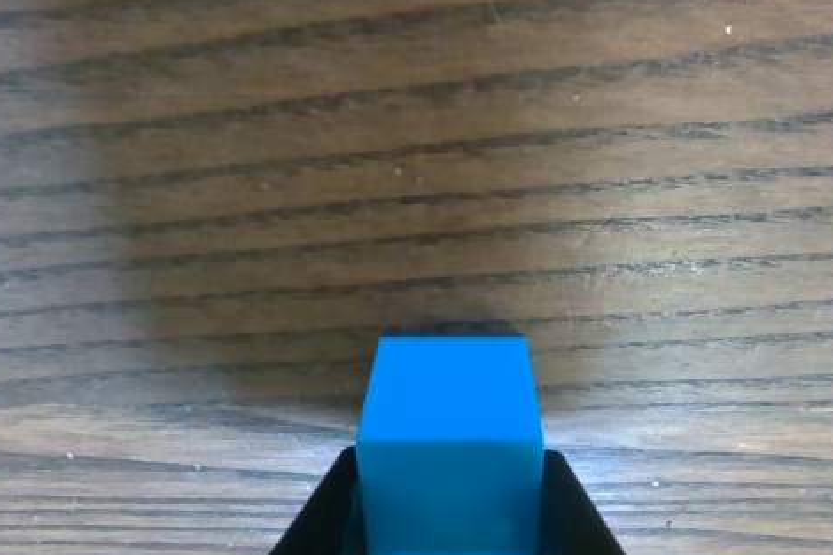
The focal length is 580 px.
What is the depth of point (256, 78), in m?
0.084
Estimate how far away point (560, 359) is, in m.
0.106
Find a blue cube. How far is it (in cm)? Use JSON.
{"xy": [449, 438], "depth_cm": 7.7}
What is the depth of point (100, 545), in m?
0.125
